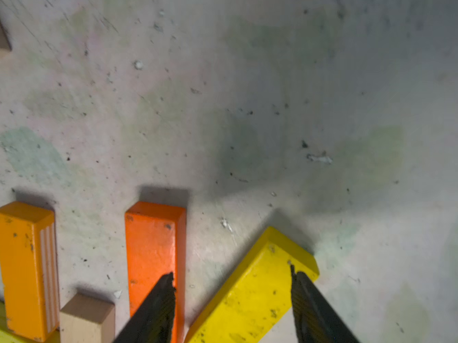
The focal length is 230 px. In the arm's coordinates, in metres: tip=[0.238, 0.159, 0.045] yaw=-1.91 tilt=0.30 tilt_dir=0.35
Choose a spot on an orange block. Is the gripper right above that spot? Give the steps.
Orange block: at (153, 243)
Spot straight below the gripper: (239, 235)
Error right in the picture ~ -0.042 m
Error up in the picture ~ 0.000 m
Picture right, in the arm's axes = (cos(yaw), sin(yaw)) = (cos(-1.91), sin(-1.91)) = (-0.333, -0.943)
Picture up, in the arm's axes = (-sin(yaw), cos(yaw)) = (0.943, -0.333)
Move = error right * picture right + error up * picture up = -0.042 * (-0.333, -0.943) + 0.000 * (0.943, -0.333) = (0.014, 0.040) m
Goal = tip + move = (0.238, 0.159) + (0.014, 0.040) = (0.252, 0.199) m
Length of the move = sqrt(0.014**2 + 0.040**2) = 0.042 m
Lined up (within 0.02 m)? 0.042 >= 0.02, so no
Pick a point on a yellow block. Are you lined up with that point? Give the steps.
Yellow block: at (252, 294)
Spot straight below the gripper: (239, 235)
Error right in the picture ~ 0.009 m
Error up in the picture ~ -0.021 m
Picture right, in the arm's axes = (cos(yaw), sin(yaw)) = (cos(-1.91), sin(-1.91)) = (-0.333, -0.943)
Picture up, in the arm's axes = (-sin(yaw), cos(yaw)) = (0.943, -0.333)
Move = error right * picture right + error up * picture up = 0.009 * (-0.333, -0.943) + (-0.021) * (0.943, -0.333) = (-0.023, -0.001) m
Goal = tip + move = (0.238, 0.159) + (-0.023, -0.001) = (0.215, 0.158) m
Length of the move = sqrt((-0.023)**2 + (-0.001)**2) = 0.023 m
Lined up (within 0.02 m)? 0.023 >= 0.02, so no
